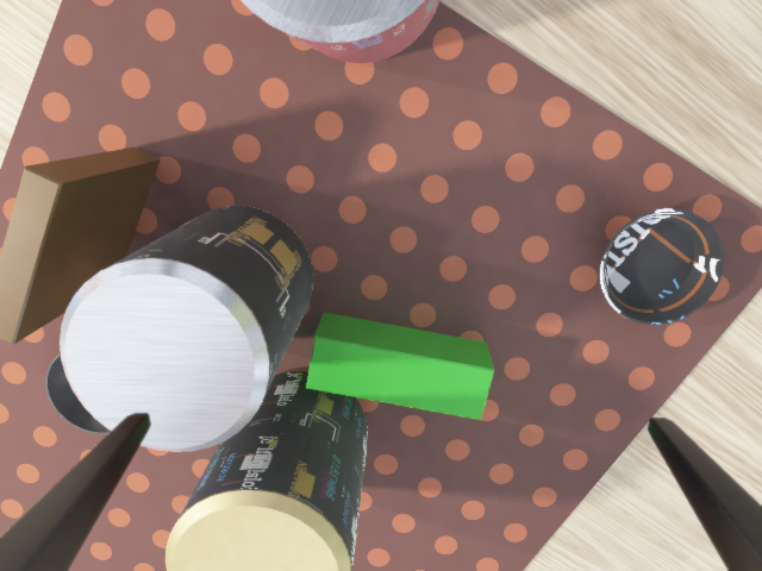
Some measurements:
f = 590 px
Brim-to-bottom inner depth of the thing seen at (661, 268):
0.014 m
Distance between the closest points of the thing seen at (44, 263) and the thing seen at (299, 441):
0.091 m
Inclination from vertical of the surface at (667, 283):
90 deg
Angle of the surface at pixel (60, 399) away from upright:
29 deg
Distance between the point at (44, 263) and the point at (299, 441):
0.124 m
